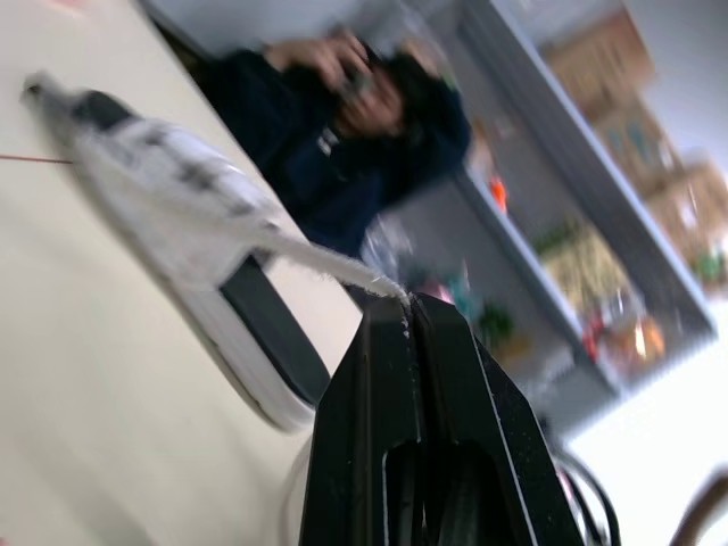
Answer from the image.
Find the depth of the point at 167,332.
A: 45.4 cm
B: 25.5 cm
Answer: B
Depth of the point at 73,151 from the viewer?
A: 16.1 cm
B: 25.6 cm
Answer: B
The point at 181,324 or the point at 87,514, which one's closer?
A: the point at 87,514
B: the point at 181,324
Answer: A
